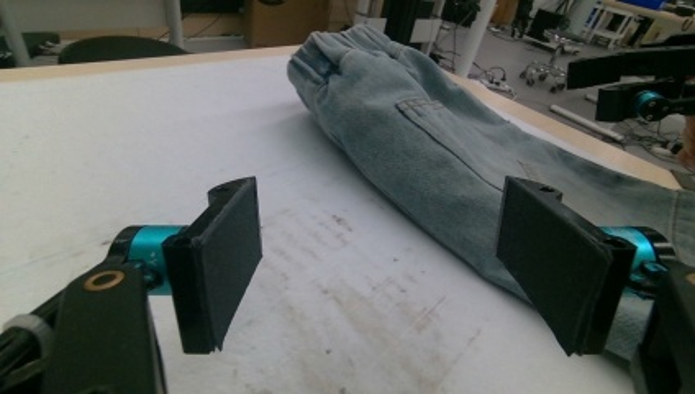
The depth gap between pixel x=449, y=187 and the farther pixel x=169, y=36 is 142 cm.
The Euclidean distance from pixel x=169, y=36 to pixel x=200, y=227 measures 190 cm.
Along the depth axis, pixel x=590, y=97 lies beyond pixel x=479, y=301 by 271 cm.
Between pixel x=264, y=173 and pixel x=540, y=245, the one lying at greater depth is pixel x=264, y=173.
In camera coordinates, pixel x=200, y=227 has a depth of 7 cm.
